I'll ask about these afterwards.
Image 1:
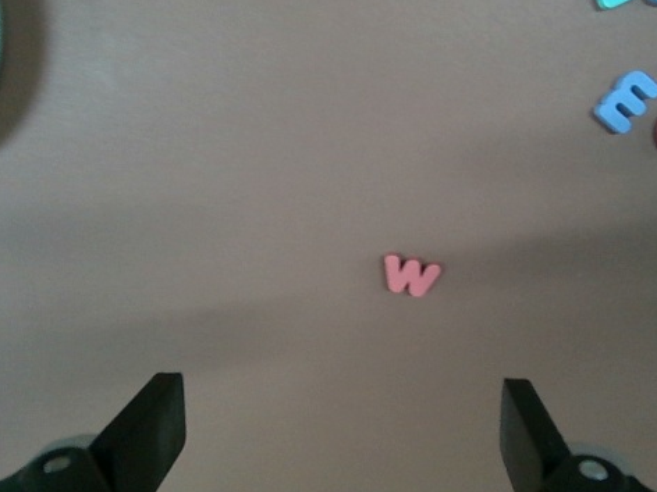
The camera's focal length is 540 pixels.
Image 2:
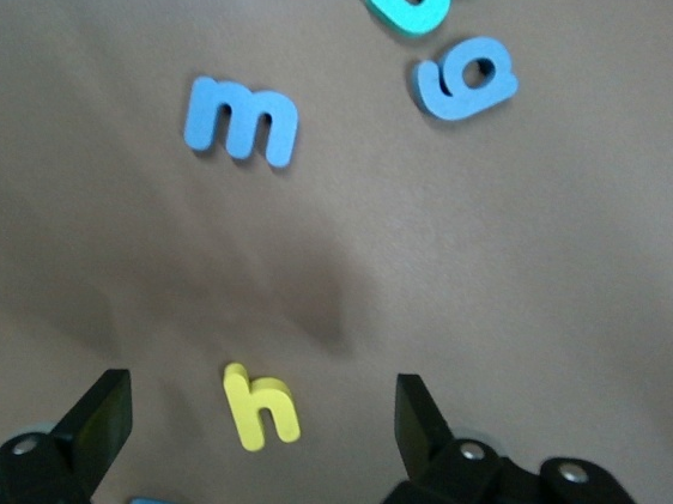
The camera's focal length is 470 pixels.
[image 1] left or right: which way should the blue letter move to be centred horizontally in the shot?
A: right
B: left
B
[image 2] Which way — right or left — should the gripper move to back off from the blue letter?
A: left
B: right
B
